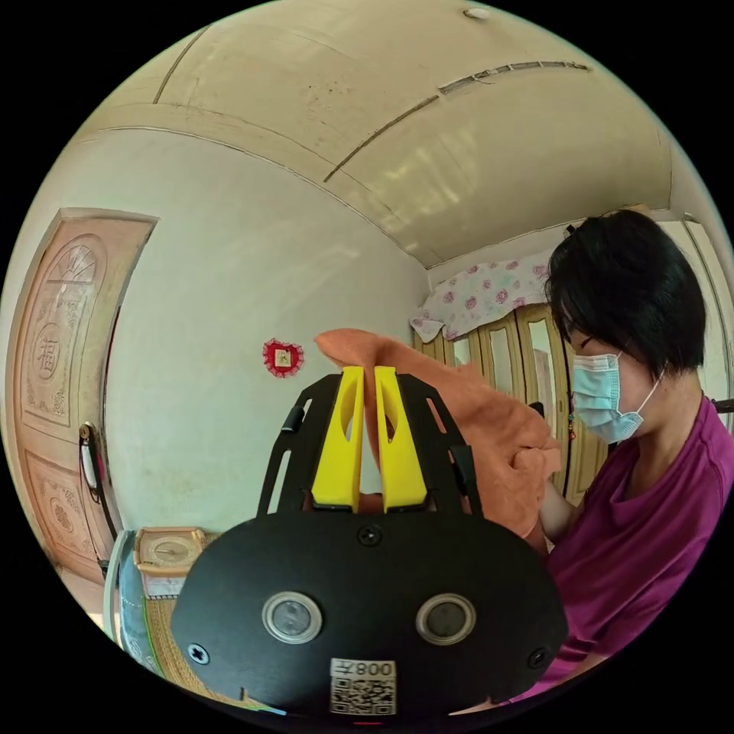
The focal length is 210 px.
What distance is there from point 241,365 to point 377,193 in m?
2.187

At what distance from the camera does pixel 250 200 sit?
1199mm

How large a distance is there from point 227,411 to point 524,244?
3758mm

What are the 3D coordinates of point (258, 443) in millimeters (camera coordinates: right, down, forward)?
(-681, 427, 1171)

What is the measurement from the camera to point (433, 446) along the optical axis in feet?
0.252

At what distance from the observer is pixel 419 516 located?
51 millimetres

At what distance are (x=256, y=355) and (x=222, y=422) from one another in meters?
0.461

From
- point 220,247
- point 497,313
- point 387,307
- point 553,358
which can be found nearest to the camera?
point 220,247

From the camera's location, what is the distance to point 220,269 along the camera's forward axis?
1079 mm

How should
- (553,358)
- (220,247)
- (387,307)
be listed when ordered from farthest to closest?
(387,307), (553,358), (220,247)

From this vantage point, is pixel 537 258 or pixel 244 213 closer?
pixel 244 213

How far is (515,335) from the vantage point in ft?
5.838

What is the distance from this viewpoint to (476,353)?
2050mm

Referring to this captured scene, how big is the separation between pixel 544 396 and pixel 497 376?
507mm

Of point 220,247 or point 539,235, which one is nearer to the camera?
point 220,247

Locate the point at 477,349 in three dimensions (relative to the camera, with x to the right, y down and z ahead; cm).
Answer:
(111.6, -25.6, 204.4)

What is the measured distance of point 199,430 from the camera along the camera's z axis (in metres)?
0.937

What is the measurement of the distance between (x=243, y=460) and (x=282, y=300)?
1087 millimetres

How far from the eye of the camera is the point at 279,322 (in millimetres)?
1366

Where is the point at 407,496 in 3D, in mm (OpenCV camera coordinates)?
(13, 40, 62)

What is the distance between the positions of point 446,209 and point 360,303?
1.646 metres

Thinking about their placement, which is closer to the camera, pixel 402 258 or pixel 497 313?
pixel 497 313

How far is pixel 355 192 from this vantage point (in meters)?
1.802
